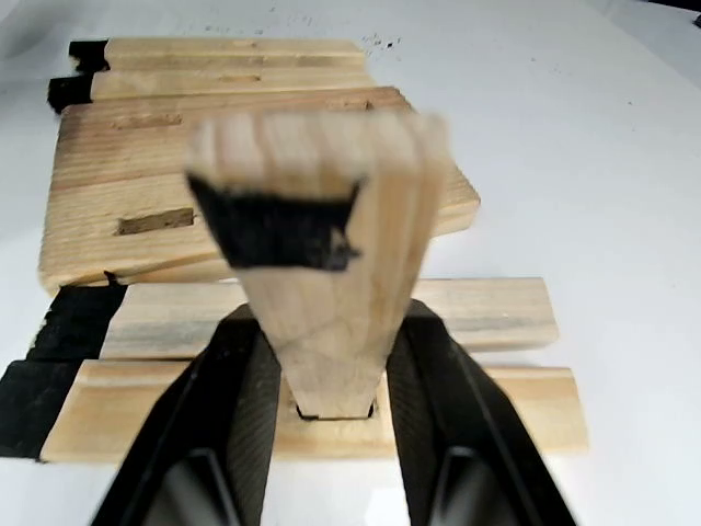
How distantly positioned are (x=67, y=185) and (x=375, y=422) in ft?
0.607

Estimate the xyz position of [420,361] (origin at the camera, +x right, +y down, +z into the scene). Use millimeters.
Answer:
(14, 15, 65)

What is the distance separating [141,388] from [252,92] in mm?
207

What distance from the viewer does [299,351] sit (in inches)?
2.74

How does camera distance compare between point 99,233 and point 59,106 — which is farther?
point 59,106

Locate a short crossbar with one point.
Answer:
[330,275]

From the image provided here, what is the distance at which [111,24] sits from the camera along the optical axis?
0.289 m

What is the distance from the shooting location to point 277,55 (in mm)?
257

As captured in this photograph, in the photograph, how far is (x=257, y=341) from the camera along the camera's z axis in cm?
6.8

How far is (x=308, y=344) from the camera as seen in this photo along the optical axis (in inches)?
2.65

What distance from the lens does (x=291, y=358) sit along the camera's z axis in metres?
0.073

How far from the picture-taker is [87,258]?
0.475ft

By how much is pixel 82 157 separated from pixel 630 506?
0.299 m

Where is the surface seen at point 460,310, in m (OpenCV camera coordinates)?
(0.053, 0.013, 0.154)

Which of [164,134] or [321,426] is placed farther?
[164,134]

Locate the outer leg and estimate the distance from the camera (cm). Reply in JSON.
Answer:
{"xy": [319, 411], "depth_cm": 10.7}

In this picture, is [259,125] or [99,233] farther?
[99,233]

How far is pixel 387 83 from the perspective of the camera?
272 mm

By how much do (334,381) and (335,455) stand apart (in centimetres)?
4.3
